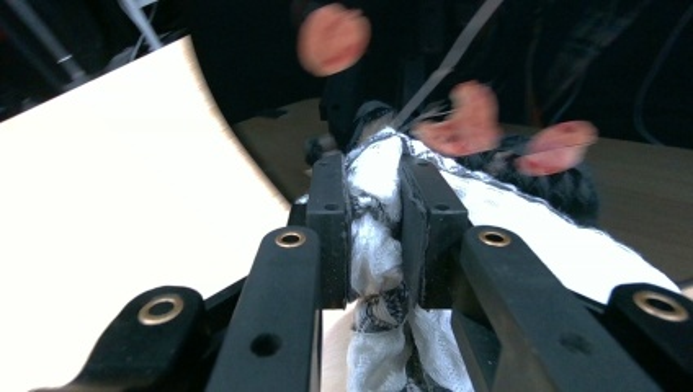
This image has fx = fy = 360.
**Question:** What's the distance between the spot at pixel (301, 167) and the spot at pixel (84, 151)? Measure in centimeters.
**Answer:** about 18 centimeters

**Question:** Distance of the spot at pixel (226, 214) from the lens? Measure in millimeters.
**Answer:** about 209 millimeters

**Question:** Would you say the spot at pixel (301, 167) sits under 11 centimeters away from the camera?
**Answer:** no

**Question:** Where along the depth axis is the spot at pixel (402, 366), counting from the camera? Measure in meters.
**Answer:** about 0.09 meters

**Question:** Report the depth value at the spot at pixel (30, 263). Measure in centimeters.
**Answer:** about 21 centimeters

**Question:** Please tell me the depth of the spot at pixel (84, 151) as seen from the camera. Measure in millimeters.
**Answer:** about 269 millimeters

